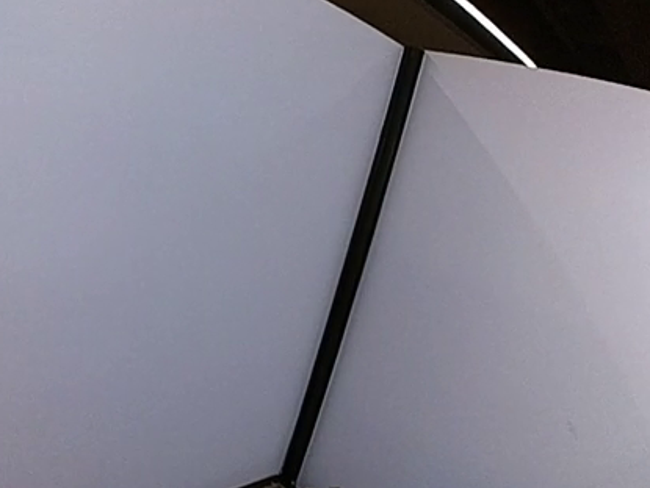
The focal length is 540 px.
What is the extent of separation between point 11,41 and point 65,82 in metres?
0.084

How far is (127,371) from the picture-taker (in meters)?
0.754

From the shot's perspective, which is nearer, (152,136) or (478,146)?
(152,136)

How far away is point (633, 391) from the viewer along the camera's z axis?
0.718 meters

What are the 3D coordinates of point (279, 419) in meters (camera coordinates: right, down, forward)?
(-0.093, 0.365, 1.074)

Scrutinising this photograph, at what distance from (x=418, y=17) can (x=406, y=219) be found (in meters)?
3.575

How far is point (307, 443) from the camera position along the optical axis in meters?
1.136

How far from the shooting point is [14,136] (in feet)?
1.739

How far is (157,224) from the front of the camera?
71.7 centimetres

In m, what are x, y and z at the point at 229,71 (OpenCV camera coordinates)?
(-0.134, -0.242, 0.721)

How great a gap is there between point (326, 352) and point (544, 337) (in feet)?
1.478

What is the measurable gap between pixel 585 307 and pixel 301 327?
1.717 feet

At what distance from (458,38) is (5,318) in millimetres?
4625

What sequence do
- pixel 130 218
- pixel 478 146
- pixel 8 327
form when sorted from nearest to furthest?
pixel 8 327 < pixel 130 218 < pixel 478 146

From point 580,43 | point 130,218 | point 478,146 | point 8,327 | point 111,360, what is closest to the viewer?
point 8,327

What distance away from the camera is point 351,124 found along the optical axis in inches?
37.39

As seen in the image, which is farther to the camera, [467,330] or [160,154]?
[467,330]

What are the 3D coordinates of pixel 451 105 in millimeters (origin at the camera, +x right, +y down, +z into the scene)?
(234, -254, 951)

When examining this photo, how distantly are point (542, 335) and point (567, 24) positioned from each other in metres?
3.759

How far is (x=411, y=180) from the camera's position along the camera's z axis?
1002mm

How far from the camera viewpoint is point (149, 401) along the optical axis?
800mm

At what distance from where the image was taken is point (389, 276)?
1026 mm
